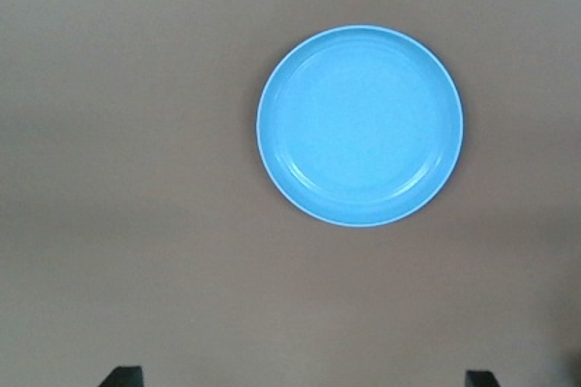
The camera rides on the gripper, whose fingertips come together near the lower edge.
### Please find the distance between the blue plate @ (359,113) and the gripper's fingertips.
about 39.6 cm

